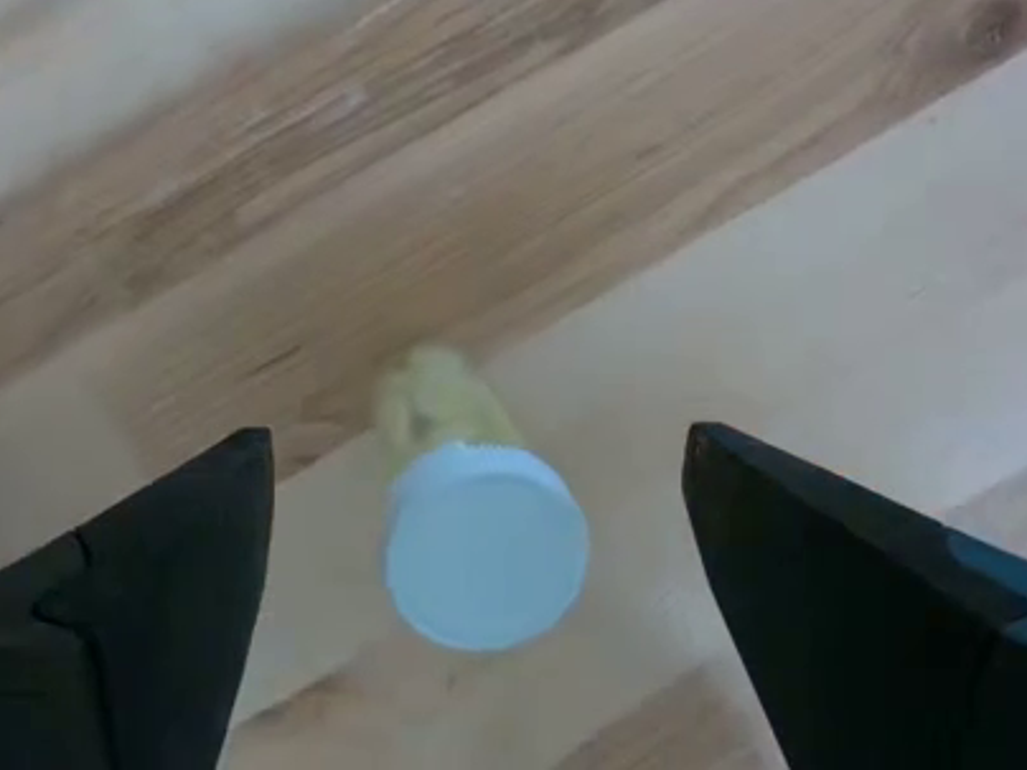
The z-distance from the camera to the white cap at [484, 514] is 4 inches.
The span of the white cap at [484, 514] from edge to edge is 1 inch.
